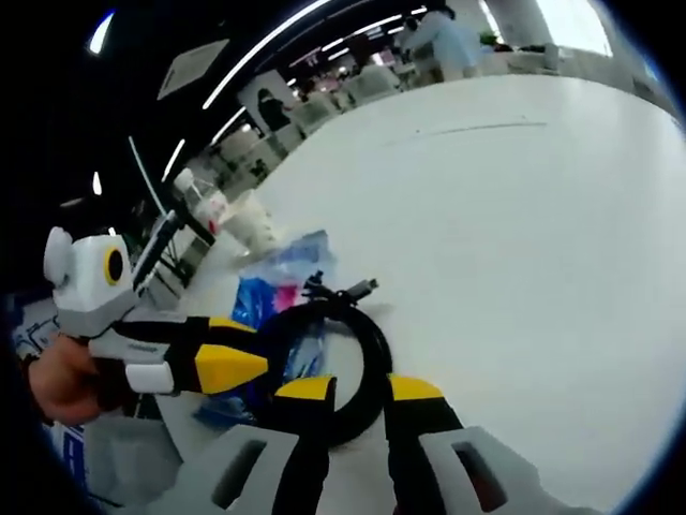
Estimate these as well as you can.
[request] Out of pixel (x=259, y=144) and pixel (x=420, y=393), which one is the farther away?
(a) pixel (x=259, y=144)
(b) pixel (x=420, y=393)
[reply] (a) pixel (x=259, y=144)
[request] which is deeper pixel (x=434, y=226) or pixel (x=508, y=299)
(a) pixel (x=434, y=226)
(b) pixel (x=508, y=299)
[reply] (a) pixel (x=434, y=226)
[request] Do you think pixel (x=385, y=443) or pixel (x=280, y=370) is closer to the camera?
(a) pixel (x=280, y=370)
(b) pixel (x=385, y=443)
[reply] (b) pixel (x=385, y=443)
